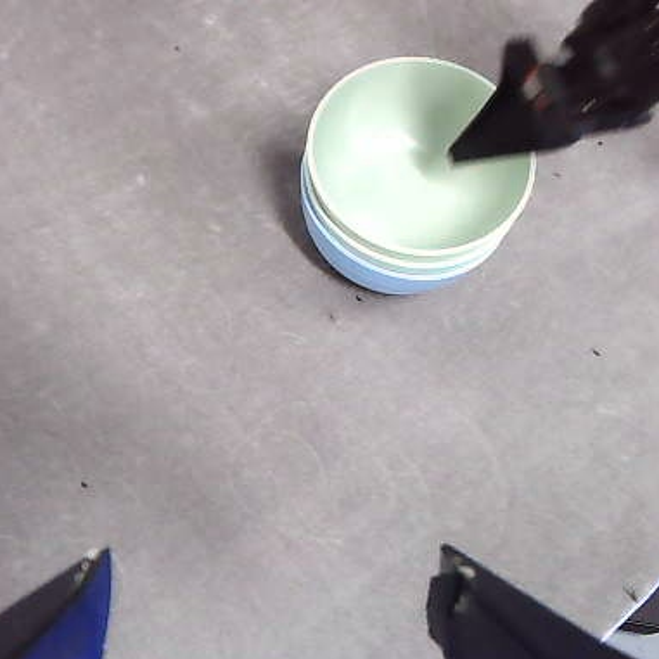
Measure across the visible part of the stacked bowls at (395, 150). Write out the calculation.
Actual size ~ 14.6 cm
Endpoints: (352, 73), (464, 272)
Size in pixels = sqrt((464 - 352)**2 + (272 - 73)**2) = 228 px
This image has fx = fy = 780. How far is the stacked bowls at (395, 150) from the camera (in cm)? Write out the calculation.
Distance = focal length * actual size / size in pixels = 780 * 14.6 / 228 = 49.9 cm
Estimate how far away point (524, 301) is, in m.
0.553
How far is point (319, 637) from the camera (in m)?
0.442
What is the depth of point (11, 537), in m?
0.439
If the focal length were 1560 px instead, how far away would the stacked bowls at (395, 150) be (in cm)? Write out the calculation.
Distance = focal length * actual size / size in pixels = 1560 * 14.6 / 228 = 99.9 cm
